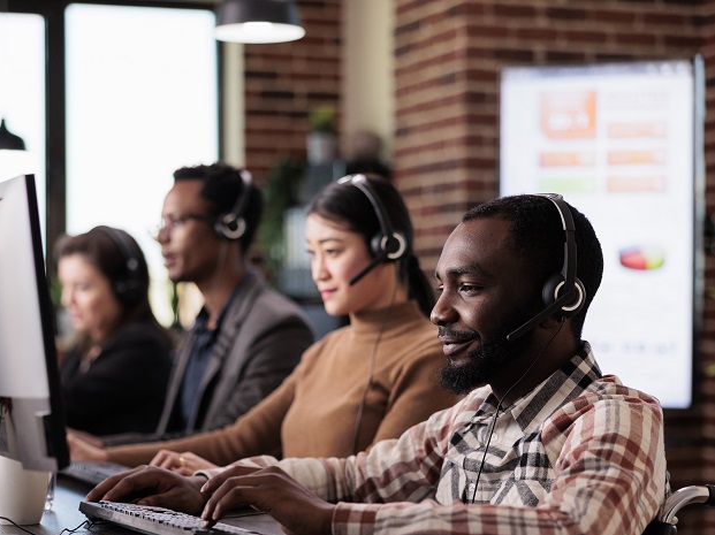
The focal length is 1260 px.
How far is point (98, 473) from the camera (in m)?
2.182
